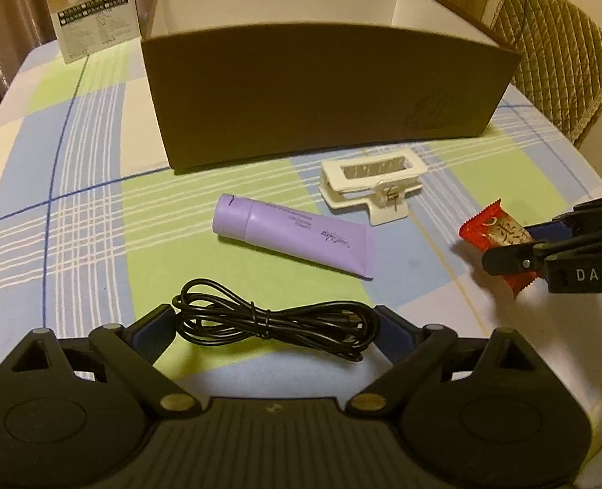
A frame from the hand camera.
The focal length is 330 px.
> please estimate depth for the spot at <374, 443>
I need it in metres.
0.051 m
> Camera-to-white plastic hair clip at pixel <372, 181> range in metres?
0.231 m
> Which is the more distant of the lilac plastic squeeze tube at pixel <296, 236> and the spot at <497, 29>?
the spot at <497, 29>
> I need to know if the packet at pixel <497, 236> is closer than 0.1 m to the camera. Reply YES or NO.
NO
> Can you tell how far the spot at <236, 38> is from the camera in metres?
0.169 m
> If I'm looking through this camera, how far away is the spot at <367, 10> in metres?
0.384 m
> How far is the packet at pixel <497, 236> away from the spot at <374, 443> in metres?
0.196 m
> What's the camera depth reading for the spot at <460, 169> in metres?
0.293 m
